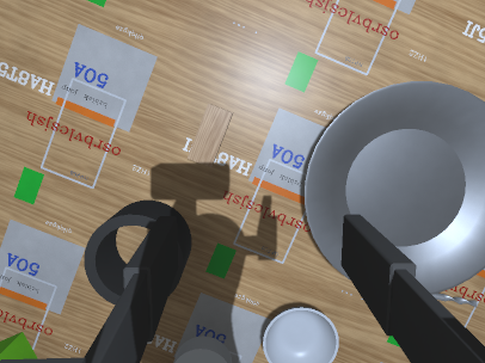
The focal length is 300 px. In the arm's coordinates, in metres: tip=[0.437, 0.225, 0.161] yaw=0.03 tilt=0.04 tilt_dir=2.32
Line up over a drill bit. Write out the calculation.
Drill bit: pixel (454, 299)
Going straight down, the gripper lands at: (250, 159)
Offset right in the image ≈ 0.238 m
Offset up in the image ≈ -0.162 m
Image right, in the arm's axes = (cos(yaw), sin(yaw)) = (cos(0.03), sin(0.03)) = (1.000, 0.030)
Image up, in the arm's axes = (-sin(yaw), cos(yaw)) = (-0.030, 1.000)
Move = offset right · image right + offset up · image up = 0.238 · (1.000, 0.030) + (-0.162) · (-0.030, 1.000) = (0.243, -0.155) m
Target = tip + move = (0.437, 0.225) + (0.243, -0.155) = (0.680, 0.070) m
Distance to move = √(0.243² + (-0.155)²) = 0.288 m
Lined up before the move (within 0.02 m)? 0.288 ≥ 0.02, so no
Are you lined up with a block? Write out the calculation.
Block: pixel (209, 135)
Going straight down, the gripper lands at: (250, 159)
Offset right in the image ≈ -0.043 m
Offset up in the image ≈ 0.027 m
Image right, in the arm's axes = (cos(yaw), sin(yaw)) = (cos(0.03), sin(0.03)) = (1.000, 0.030)
Image up, in the arm's axes = (-sin(yaw), cos(yaw)) = (-0.030, 1.000)
Move = offset right · image right + offset up · image up = -0.043 · (1.000, 0.030) + 0.027 · (-0.030, 1.000) = (-0.044, 0.026) m
Target = tip + move = (0.437, 0.225) + (-0.044, 0.026) = (0.393, 0.251) m
Distance to move = √((-0.044)² + 0.026²) = 0.051 m
Lined up (within 0.02 m)? 0.051 ≥ 0.02, so no
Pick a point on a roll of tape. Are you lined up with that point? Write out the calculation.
Roll of tape: pixel (109, 257)
Going straight down, the gripper lands at: (250, 159)
Offset right in the image ≈ -0.153 m
Offset up in the image ≈ -0.105 m
Image right, in the arm's axes = (cos(yaw), sin(yaw)) = (cos(0.03), sin(0.03)) = (1.000, 0.030)
Image up, in the arm's axes = (-sin(yaw), cos(yaw)) = (-0.030, 1.000)
Move = offset right · image right + offset up · image up = -0.153 · (1.000, 0.030) + (-0.105) · (-0.030, 1.000) = (-0.150, -0.110) m
Target = tip + move = (0.437, 0.225) + (-0.150, -0.110) = (0.287, 0.115) m
Distance to move = √((-0.150)² + (-0.110)²) = 0.186 m
Lined up (within 0.02 m)? 0.186 ≥ 0.02, so no
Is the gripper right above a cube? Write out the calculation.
Cube: pixel (2, 350)
Going straight down, the gripper lands at: (250, 159)
Offset right in the image ≈ -0.269 m
Offset up in the image ≈ -0.208 m
Image right, in the arm's axes = (cos(yaw), sin(yaw)) = (cos(0.03), sin(0.03)) = (1.000, 0.030)
Image up, in the arm's axes = (-sin(yaw), cos(yaw)) = (-0.030, 1.000)
Move = offset right · image right + offset up · image up = -0.269 · (1.000, 0.030) + (-0.208) · (-0.030, 1.000) = (-0.263, -0.216) m
Target = tip + move = (0.437, 0.225) + (-0.263, -0.216) = (0.174, 0.009) m
Distance to move = √((-0.263)² + (-0.216)²) = 0.340 m
Lined up (within 0.02 m)? 0.340 ≥ 0.02, so no
